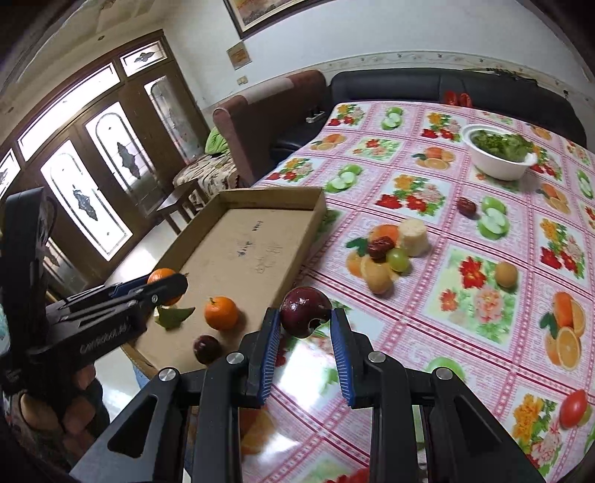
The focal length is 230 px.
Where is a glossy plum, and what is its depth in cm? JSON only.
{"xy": [305, 311], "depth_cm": 11.5}
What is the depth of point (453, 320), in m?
0.171
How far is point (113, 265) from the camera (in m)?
2.280
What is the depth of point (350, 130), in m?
0.485
